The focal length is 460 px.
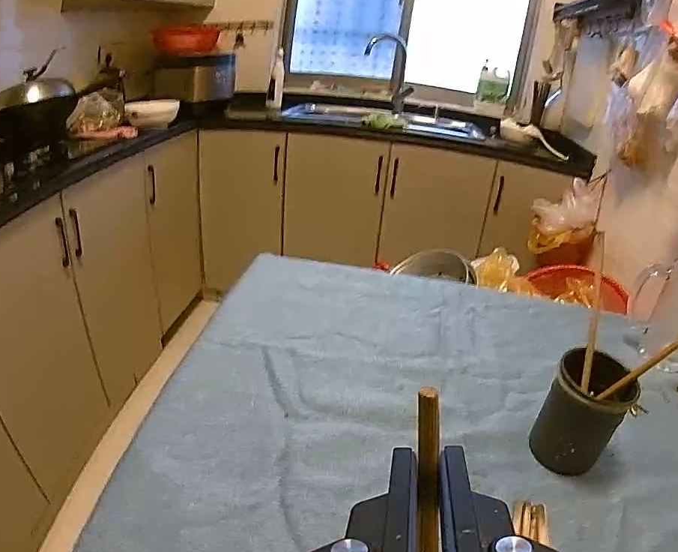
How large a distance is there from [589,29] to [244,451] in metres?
1.85

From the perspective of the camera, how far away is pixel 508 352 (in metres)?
0.54

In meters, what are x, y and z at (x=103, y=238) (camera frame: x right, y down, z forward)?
(-0.668, -0.125, 1.181)

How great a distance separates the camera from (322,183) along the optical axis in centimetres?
163.5

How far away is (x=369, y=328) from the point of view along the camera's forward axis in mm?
566

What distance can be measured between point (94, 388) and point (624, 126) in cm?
166.4

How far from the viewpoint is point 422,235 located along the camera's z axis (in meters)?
1.65

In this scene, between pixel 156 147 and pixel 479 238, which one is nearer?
pixel 156 147

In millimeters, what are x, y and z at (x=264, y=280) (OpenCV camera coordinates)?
(-107, 5, 653)

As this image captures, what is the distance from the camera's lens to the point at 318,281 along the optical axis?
0.66 metres

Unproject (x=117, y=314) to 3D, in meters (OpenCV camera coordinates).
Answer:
(-0.689, 0.095, 1.309)

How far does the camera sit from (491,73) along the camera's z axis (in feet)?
6.07

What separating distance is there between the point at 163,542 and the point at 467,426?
0.996 ft

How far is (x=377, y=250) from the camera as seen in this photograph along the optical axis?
171.2cm

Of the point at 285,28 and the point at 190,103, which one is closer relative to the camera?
the point at 190,103

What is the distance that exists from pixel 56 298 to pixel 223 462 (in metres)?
0.89

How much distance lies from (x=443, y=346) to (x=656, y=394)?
294 millimetres

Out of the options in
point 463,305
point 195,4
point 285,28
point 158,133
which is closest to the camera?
point 463,305

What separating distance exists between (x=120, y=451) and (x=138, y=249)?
0.62 m

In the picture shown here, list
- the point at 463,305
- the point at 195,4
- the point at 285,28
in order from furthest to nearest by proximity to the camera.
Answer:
1. the point at 285,28
2. the point at 195,4
3. the point at 463,305

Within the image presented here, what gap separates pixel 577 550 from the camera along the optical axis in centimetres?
29.0

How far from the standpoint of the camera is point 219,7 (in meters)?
1.90
